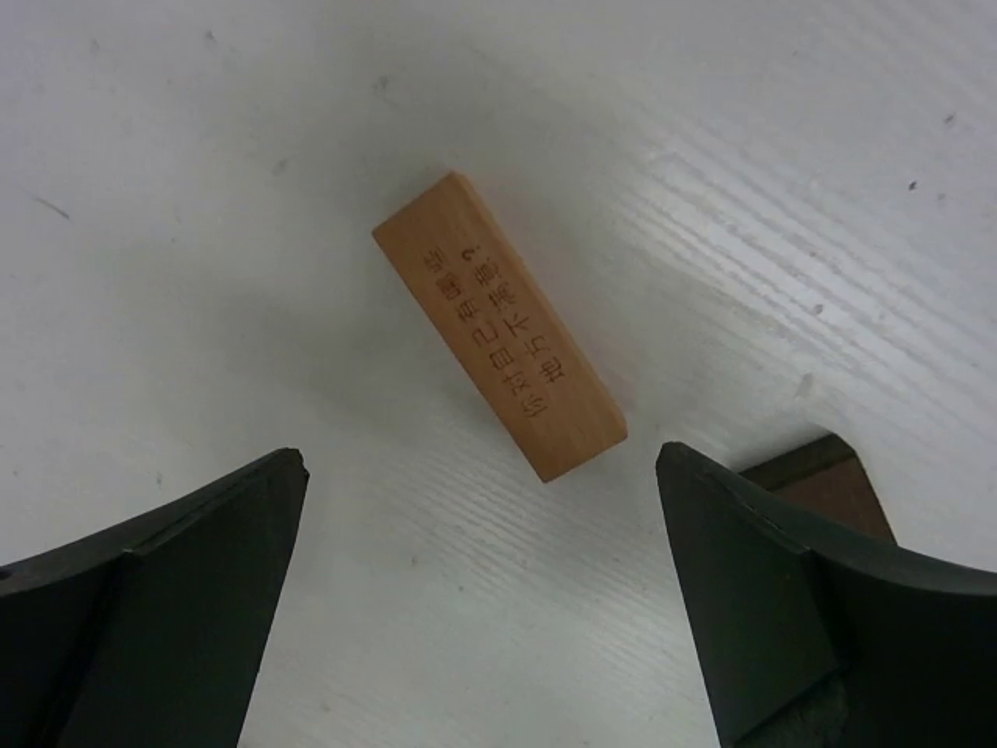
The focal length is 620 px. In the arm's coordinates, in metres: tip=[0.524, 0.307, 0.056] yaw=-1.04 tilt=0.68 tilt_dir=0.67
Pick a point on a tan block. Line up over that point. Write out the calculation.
Tan block: pixel (499, 346)
Spot straight below the gripper: (490, 434)
Error right in the picture ≈ 0.004 m
Error up in the picture ≈ 0.027 m
Picture right, in the arm's axes = (cos(yaw), sin(yaw)) = (cos(-1.04), sin(-1.04)) = (0.506, -0.862)
Picture up, in the arm's axes = (-sin(yaw), cos(yaw)) = (0.862, 0.506)
Move = error right · picture right + error up · picture up = 0.004 · (0.506, -0.862) + 0.027 · (0.862, 0.506) = (0.025, 0.010) m
New position = tip + move = (0.524, 0.307) + (0.025, 0.010) = (0.549, 0.317) m
Length of the move = √(0.025² + 0.010²) = 0.027 m
Lined up to begin with (within 0.02 m)? 0.027 ≥ 0.02, so no
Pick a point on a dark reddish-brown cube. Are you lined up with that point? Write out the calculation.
Dark reddish-brown cube: pixel (818, 472)
Spot straight below the gripper: (490, 434)
Error right in the picture ≈ 0.080 m
Error up in the picture ≈ -0.004 m
Picture right, in the arm's axes = (cos(yaw), sin(yaw)) = (cos(-1.04), sin(-1.04)) = (0.506, -0.862)
Picture up, in the arm's axes = (-sin(yaw), cos(yaw)) = (0.862, 0.506)
Move = error right · picture right + error up · picture up = 0.080 · (0.506, -0.862) + (-0.004) · (0.862, 0.506) = (0.037, -0.071) m
New position = tip + move = (0.524, 0.307) + (0.037, -0.071) = (0.561, 0.236) m
Length of the move = √(0.037² + (-0.071)²) = 0.080 m
Lined up (within 0.02 m)? 0.080 ≥ 0.02, so no
